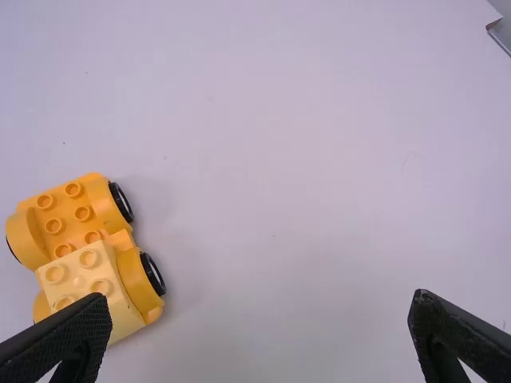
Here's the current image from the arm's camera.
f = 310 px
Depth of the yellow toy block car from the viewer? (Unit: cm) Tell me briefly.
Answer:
Looks like 17.2 centimetres.
